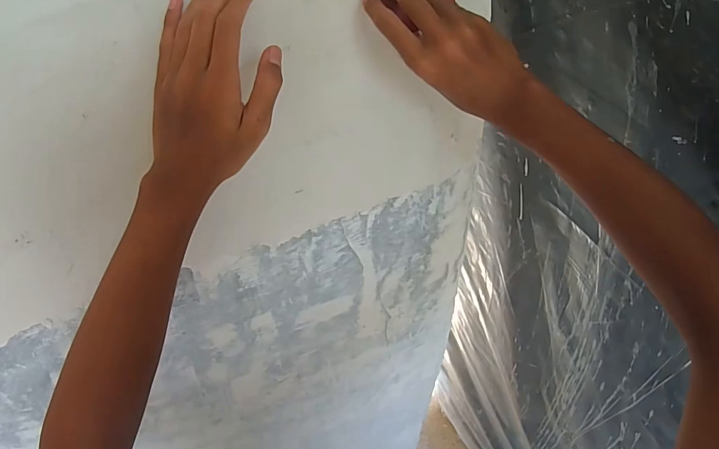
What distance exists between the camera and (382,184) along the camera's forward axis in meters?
0.46

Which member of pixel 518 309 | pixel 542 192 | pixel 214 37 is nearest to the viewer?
pixel 214 37

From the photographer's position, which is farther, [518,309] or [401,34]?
[518,309]

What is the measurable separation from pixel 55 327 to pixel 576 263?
24.69 inches

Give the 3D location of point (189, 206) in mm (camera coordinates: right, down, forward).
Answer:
(-120, -12, 295)

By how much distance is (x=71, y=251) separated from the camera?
0.32 m

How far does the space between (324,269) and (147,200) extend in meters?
0.23

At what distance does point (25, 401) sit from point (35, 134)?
330 millimetres

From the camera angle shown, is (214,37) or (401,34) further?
(401,34)

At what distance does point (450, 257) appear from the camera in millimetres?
585

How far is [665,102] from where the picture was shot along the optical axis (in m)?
0.30

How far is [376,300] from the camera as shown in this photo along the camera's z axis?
0.55m

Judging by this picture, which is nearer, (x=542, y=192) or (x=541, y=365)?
(x=542, y=192)

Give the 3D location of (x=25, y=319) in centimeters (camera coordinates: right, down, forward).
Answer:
(-31.9, 9.7, 32.6)

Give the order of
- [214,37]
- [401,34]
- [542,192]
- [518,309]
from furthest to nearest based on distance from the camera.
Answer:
[518,309], [542,192], [401,34], [214,37]

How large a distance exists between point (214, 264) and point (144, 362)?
0.14 metres

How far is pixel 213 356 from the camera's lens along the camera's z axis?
470 mm

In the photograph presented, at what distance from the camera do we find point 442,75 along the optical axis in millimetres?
315

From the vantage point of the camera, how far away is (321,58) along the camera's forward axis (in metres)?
0.36

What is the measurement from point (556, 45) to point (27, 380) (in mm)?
684

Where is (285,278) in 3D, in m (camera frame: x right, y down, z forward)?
(-0.079, 0.058, 0.461)

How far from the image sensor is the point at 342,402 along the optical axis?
0.66 meters

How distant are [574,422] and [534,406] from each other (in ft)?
0.49
